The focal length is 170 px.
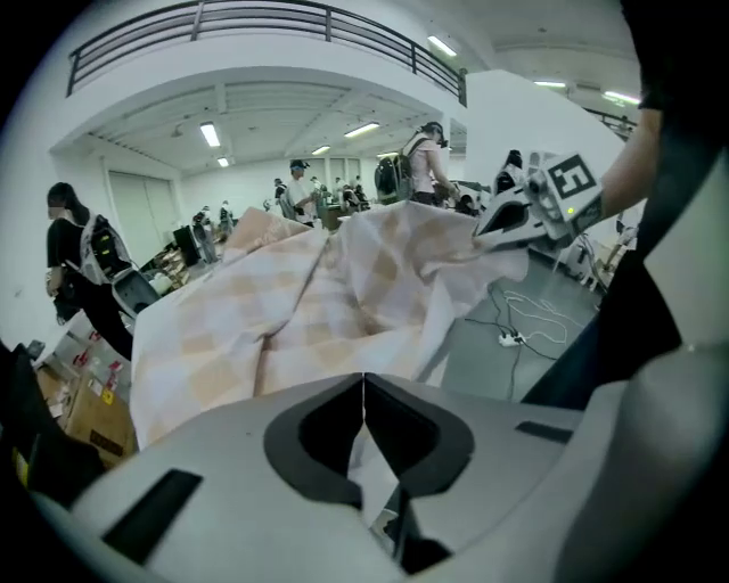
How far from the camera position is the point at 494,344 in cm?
105.3

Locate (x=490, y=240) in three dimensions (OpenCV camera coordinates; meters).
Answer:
(0.177, -0.067, 0.204)

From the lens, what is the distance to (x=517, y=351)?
0.970 m

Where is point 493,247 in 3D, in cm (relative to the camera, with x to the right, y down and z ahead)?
(18.2, -5.8, 20.4)

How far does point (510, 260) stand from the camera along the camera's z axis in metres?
0.195

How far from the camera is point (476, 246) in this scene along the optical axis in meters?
0.218

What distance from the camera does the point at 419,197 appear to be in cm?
127.0

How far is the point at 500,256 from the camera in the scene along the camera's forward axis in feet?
0.665

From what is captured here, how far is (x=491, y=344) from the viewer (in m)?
1.058

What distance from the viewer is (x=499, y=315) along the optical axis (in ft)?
4.207

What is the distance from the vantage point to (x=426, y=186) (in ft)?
4.093
